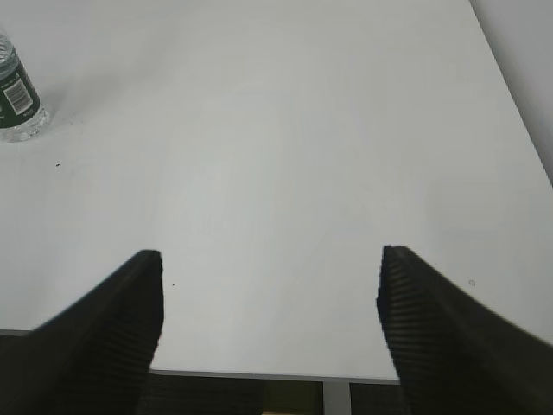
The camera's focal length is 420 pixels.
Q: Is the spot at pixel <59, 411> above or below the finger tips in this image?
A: Below
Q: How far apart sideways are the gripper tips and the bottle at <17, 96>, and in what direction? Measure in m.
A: Left: 0.237 metres
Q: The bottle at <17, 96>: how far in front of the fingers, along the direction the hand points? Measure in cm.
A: 31.2 centimetres
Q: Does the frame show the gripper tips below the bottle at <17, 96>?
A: Yes
